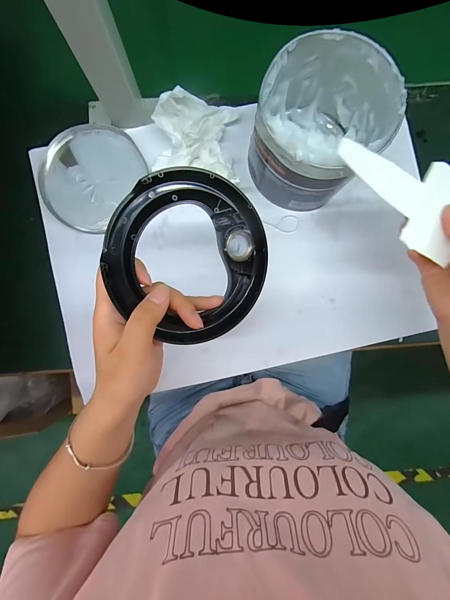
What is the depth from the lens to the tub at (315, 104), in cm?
28.9
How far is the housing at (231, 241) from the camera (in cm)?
21.7
